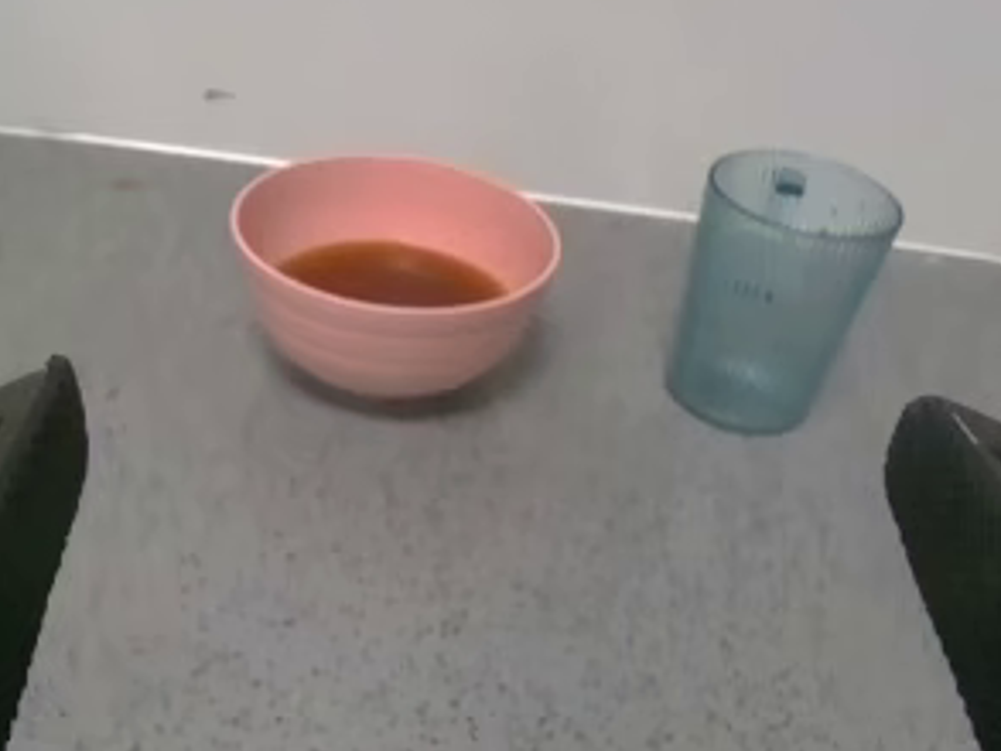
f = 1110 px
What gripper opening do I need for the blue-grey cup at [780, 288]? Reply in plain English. The physical width of the blue-grey cup at [780, 288] comes out to 7.4 cm.
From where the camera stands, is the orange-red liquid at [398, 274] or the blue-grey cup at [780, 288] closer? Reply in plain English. Between the orange-red liquid at [398, 274] and the blue-grey cup at [780, 288], the one more in the foreground is the blue-grey cup.
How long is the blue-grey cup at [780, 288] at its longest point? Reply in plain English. The span of the blue-grey cup at [780, 288] along its longest direction is 13.0 cm.
